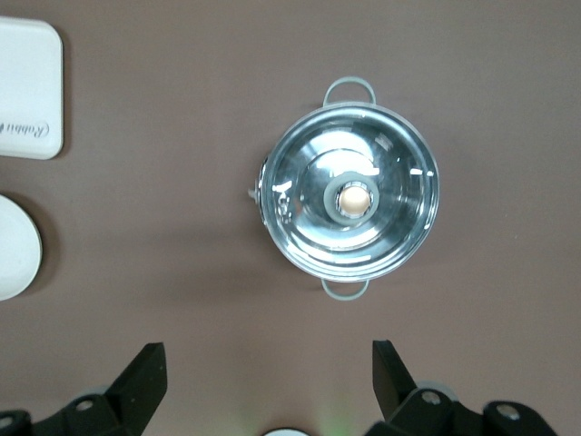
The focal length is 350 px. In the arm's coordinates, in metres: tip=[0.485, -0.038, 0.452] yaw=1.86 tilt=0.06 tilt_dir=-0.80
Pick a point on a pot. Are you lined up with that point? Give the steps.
Pot: at (349, 203)
Where the gripper would land: (295, 223)
Gap right in the image: about 0.070 m
Gap up in the image: about 0.041 m
Image right, in the arm's axes = (cos(yaw), sin(yaw)) = (cos(1.86), sin(1.86)) = (-0.285, 0.958)
Image up, in the arm's axes = (-sin(yaw), cos(yaw)) = (-0.958, -0.285)
Move = gap right * image right + gap up * image up = 0.070 * (-0.285, 0.958) + 0.041 * (-0.958, -0.285) = (-0.059, 0.055) m
Goal = tip + move = (0.485, -0.038) + (-0.059, 0.055) = (0.426, 0.017) m
Distance to move = sqrt((-0.059)^2 + 0.055^2) = 0.081 m
Lined up (within 0.02 m)? 0.081 >= 0.02, so no
